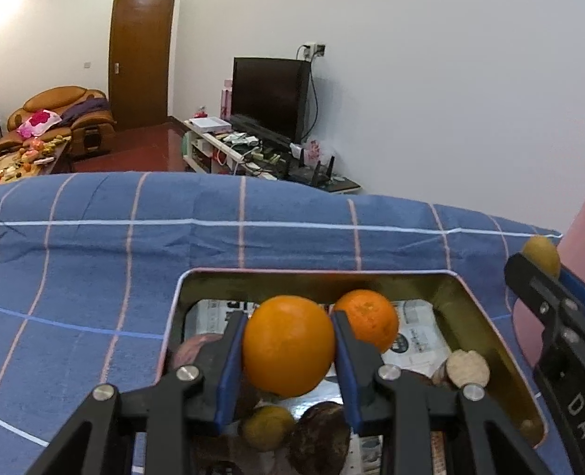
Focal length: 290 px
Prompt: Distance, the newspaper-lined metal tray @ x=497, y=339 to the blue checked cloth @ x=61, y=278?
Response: approximately 0.331 m

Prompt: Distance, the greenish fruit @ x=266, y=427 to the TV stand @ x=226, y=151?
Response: approximately 1.593 m

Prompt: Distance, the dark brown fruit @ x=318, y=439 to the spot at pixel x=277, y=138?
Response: approximately 1.552 m

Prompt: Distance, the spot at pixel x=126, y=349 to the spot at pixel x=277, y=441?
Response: approximately 0.116 m

